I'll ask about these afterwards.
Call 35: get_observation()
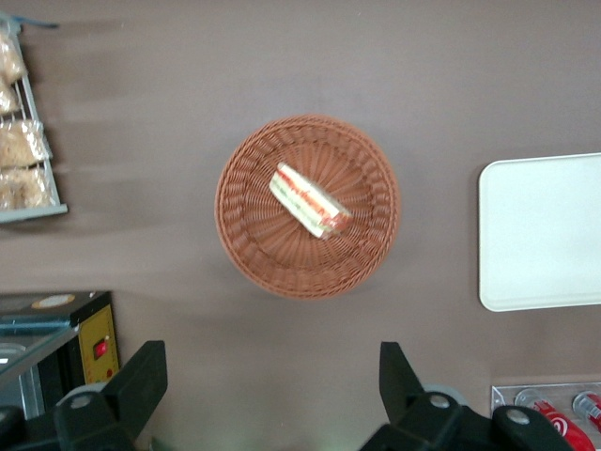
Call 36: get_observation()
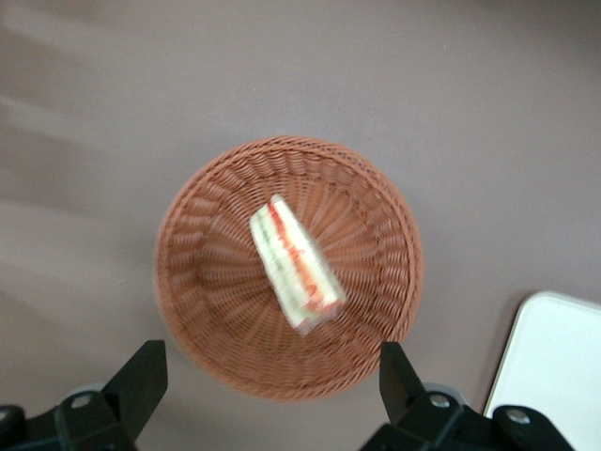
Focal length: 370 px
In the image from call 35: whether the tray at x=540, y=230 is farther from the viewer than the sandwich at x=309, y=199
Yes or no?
Yes.
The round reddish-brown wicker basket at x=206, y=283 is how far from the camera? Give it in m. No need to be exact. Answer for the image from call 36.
The camera is 0.44 m from the round reddish-brown wicker basket at x=206, y=283.
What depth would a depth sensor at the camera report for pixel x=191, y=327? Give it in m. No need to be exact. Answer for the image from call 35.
I'd say 0.67 m.
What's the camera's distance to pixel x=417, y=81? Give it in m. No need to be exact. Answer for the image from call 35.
Around 0.60 m.
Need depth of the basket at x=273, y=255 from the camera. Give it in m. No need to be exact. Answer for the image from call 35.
The basket at x=273, y=255 sits about 0.63 m away.
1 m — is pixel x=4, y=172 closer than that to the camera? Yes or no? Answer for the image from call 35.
Yes.
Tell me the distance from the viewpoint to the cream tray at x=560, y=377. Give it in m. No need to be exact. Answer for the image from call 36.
The camera is 0.47 m from the cream tray at x=560, y=377.
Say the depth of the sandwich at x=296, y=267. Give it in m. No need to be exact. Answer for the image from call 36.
Roughly 0.34 m from the viewpoint.
